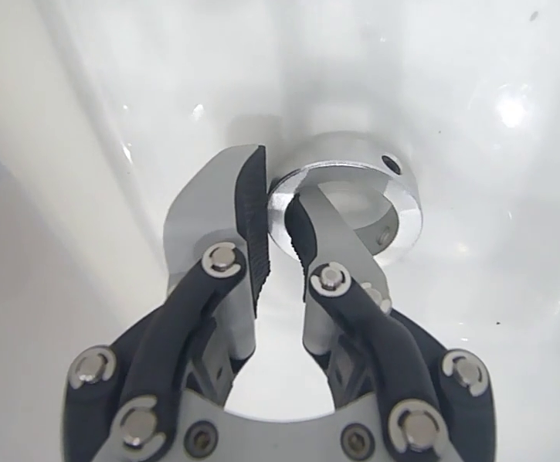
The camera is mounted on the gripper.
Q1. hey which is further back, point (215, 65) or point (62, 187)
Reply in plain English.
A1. Point (62, 187) is further away.

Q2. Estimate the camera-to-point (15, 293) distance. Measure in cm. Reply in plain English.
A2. Maybe 15.2 centimeters.

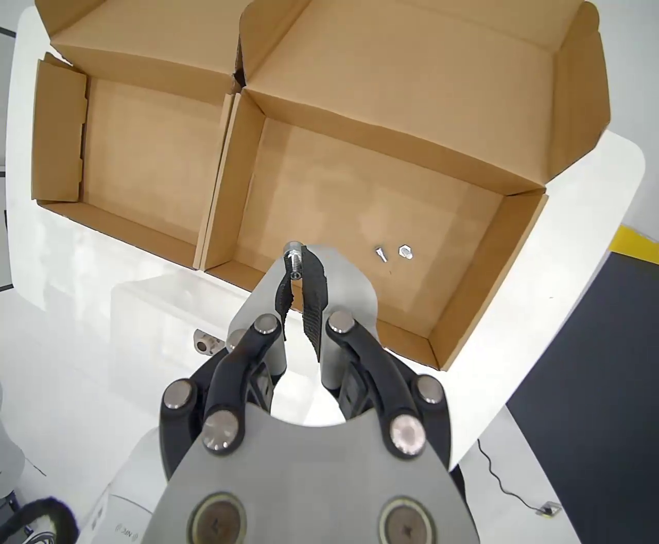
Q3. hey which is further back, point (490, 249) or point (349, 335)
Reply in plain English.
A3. Point (490, 249) is further away.

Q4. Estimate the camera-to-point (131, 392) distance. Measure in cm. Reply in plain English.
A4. Maybe 37.7 centimeters.

